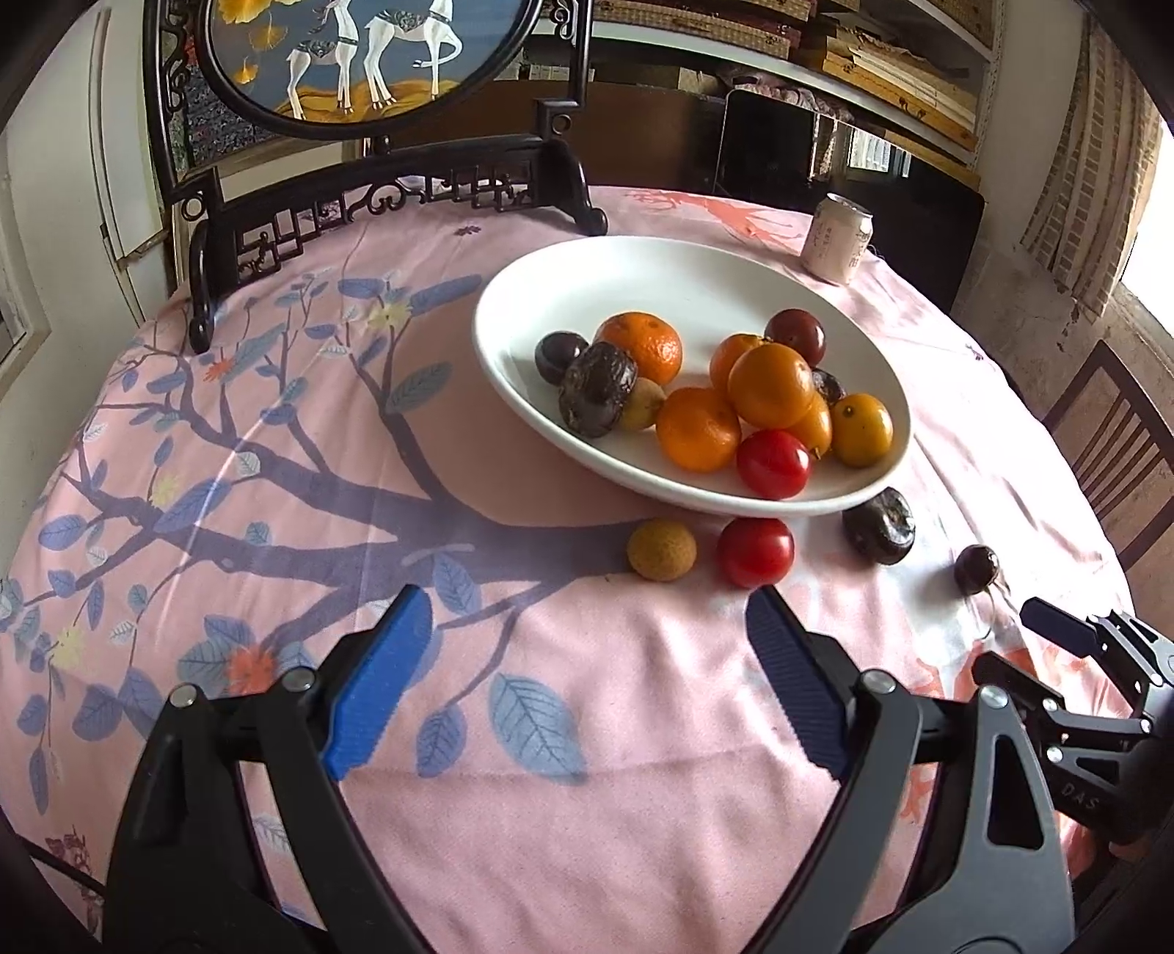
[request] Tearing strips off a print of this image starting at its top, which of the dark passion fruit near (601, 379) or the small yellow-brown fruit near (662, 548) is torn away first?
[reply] the dark passion fruit
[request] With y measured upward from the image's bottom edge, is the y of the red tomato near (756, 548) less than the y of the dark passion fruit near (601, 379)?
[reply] yes
